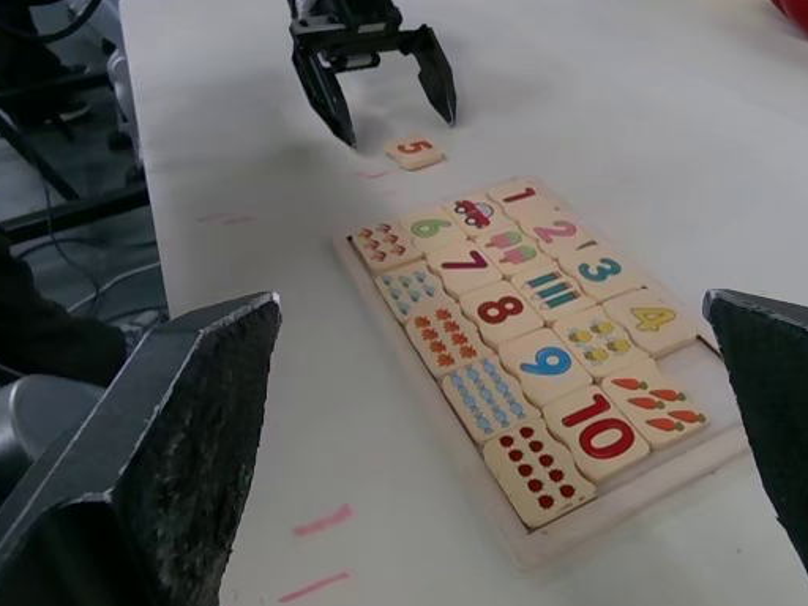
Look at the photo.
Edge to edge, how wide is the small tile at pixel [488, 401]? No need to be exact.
28 millimeters
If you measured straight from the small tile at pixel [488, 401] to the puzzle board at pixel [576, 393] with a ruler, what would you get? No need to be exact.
35 millimeters
